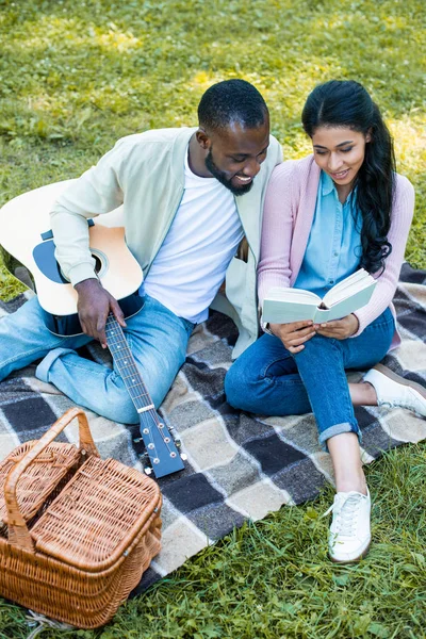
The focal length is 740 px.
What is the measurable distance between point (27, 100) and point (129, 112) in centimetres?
81

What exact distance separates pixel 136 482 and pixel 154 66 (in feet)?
15.6

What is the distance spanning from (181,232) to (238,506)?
1291 millimetres

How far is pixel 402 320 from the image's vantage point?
155 inches

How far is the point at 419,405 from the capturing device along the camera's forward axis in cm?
332

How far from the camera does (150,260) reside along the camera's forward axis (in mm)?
3498

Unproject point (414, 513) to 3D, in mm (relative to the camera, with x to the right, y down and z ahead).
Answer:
(796, 767, 2906)

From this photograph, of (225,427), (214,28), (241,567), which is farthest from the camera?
(214,28)

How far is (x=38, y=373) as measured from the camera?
11.3 ft

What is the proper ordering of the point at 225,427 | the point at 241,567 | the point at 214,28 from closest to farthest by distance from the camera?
the point at 241,567
the point at 225,427
the point at 214,28

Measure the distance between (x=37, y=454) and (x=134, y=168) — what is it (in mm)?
1478

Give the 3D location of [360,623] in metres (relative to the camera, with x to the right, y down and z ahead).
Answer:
(0.49, 1.01, 2.46)

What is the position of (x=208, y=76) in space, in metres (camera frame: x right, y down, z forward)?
(-0.04, -2.09, 6.32)

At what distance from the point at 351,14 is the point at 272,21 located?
0.85 metres

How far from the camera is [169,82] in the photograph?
6258 mm

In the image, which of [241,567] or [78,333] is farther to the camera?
[78,333]

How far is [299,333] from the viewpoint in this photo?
9.93 feet

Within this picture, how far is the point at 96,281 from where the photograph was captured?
3.34m

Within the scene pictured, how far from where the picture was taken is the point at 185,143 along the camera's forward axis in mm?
3291

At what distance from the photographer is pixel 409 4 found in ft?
25.3

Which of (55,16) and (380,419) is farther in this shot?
(55,16)

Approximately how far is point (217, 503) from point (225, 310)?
3.77 ft
